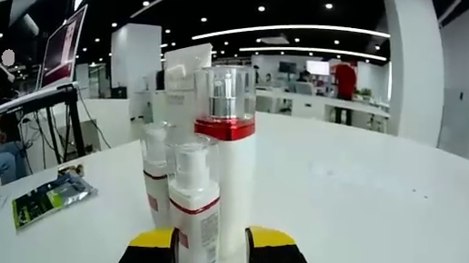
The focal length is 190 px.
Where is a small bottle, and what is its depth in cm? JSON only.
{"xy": [194, 189], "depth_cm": 11.2}
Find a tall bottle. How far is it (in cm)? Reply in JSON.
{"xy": [224, 89], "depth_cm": 12.4}
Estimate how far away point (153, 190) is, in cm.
15.7
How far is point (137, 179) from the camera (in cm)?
30.6
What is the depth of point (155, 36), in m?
4.051
